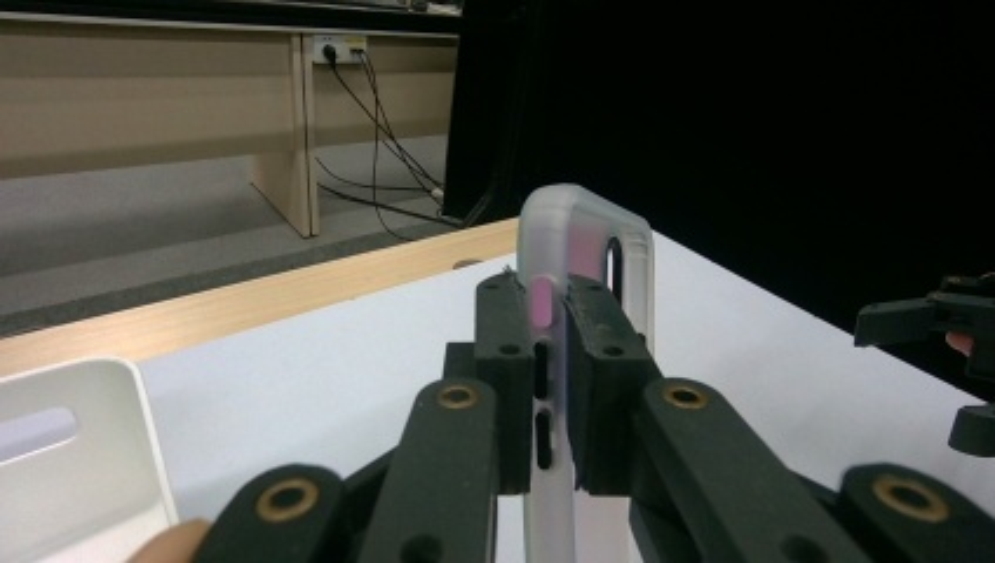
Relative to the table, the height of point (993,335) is 5.5 inches.
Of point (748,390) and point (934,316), point (748,390) is lower.
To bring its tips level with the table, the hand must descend 8.0 inches.
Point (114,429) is 2.2 inches above the table.
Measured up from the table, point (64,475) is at 1.5 inches.
